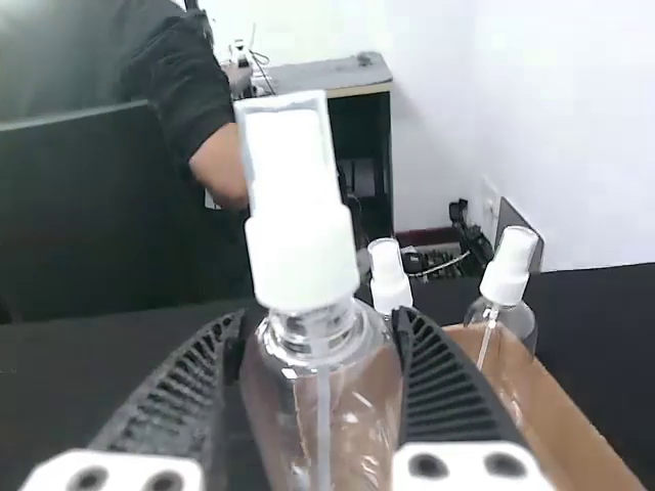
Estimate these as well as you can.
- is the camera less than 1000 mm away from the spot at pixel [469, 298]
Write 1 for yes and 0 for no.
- 1
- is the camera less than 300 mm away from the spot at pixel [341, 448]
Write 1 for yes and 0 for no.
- 1
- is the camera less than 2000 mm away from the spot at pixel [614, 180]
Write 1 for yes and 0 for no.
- 1
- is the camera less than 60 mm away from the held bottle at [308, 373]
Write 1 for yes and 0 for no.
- 0
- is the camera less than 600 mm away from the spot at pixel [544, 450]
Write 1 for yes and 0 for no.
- 1
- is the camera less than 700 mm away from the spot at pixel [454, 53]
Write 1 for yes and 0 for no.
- 0
